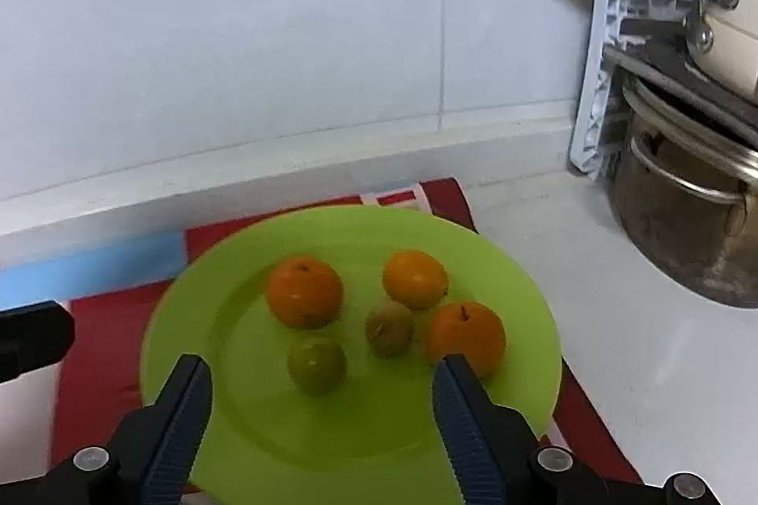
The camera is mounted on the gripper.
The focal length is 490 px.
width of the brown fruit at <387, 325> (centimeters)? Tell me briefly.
I'd estimate 2.6 cm.
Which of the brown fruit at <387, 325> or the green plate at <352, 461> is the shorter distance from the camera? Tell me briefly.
The green plate, I think.
